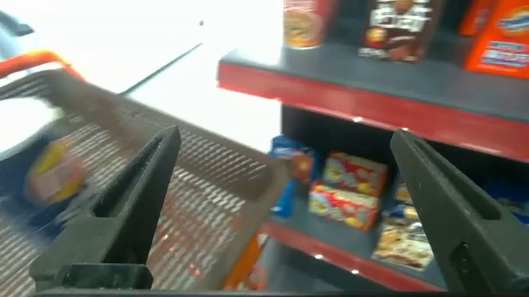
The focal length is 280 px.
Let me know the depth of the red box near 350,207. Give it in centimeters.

Approximately 64 cm.

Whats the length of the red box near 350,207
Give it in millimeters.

My estimate is 155 mm.

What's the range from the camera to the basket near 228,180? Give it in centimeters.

37 cm.

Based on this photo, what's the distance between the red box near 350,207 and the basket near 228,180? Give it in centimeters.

Roughly 37 cm in a straight line.

